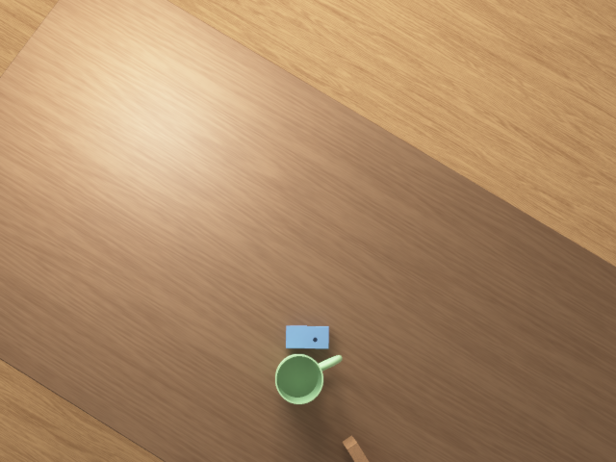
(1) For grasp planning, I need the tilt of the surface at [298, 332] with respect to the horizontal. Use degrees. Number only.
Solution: 0
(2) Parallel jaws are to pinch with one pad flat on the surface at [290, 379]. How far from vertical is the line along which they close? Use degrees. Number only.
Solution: 0
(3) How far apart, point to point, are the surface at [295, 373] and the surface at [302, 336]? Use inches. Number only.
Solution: 2.4
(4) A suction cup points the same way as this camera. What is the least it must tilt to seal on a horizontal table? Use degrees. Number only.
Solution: 10
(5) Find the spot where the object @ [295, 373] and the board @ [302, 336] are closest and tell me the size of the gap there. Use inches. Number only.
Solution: 0.3
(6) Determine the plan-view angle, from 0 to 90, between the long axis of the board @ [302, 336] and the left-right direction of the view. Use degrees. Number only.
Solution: 1
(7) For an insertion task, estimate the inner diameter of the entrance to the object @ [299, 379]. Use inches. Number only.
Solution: 2.7
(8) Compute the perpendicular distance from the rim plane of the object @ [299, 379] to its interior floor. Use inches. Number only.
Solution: 2.2
